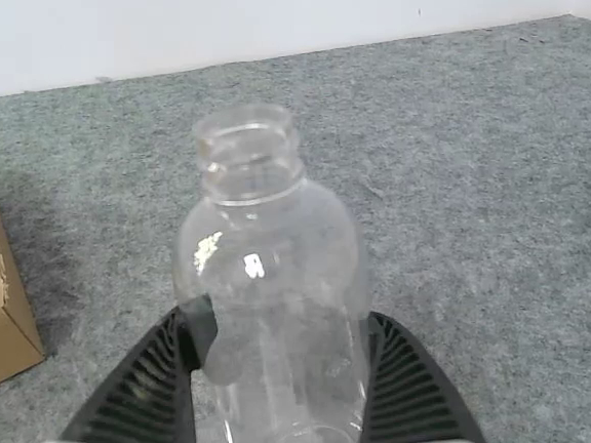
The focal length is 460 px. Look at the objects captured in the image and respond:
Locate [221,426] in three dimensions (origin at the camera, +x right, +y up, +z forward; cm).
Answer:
(-3.7, -10.2, 23.2)

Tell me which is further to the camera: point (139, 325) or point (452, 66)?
point (452, 66)

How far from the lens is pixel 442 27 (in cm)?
52.6

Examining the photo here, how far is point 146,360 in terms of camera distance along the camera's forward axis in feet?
0.332

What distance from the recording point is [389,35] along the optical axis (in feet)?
1.689

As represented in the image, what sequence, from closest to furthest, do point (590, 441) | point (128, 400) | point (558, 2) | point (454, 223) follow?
point (128, 400) < point (590, 441) < point (454, 223) < point (558, 2)

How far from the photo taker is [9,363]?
0.795 ft

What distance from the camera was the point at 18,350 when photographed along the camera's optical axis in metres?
0.240

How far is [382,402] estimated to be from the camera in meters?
0.091

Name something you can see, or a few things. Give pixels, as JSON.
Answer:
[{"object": "clear bottle", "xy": [275, 274]}]

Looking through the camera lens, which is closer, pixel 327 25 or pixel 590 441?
pixel 590 441

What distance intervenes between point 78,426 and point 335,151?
1.065 feet

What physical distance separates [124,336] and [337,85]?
306mm

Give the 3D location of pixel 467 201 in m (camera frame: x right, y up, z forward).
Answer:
(0.127, 0.015, 0.341)

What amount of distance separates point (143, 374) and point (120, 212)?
0.856ft

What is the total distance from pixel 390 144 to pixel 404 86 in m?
0.095

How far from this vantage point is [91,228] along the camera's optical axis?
0.327m

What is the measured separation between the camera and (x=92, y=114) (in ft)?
1.392
